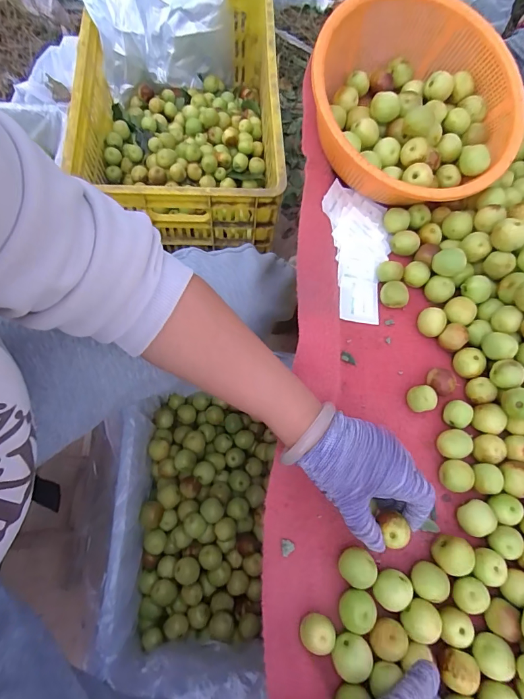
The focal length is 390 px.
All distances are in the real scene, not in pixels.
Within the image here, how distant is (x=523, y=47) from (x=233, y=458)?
2.281 ft

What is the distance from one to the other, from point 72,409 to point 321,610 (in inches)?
12.74

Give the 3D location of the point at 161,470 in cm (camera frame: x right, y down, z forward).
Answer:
(-15.7, 18.9, 60.4)

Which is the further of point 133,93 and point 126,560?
point 133,93

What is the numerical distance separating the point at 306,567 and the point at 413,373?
0.786ft

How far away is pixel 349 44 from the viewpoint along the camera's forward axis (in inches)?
19.50

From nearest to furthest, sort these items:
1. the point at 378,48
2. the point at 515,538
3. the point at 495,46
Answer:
the point at 515,538, the point at 495,46, the point at 378,48

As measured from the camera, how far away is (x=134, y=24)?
0.782 metres

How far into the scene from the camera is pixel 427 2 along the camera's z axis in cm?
50.4

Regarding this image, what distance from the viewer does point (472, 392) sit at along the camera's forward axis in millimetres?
442

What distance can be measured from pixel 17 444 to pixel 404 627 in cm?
36.5

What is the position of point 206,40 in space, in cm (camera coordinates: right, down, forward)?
(-12.0, -66.1, 85.7)

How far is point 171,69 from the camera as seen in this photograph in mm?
871

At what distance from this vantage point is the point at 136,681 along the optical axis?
1.465ft

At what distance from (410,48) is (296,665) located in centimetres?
77.1

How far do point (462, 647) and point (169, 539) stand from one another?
1.271 feet

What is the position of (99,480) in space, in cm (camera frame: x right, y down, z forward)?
(-24.2, 19.5, 57.4)

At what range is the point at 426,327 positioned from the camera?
471mm

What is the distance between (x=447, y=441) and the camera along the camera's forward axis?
1.366 ft

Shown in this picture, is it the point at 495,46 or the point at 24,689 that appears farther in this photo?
the point at 495,46

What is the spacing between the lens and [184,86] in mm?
910

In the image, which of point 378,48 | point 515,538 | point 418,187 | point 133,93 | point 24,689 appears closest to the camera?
point 24,689

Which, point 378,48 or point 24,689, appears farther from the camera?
point 378,48
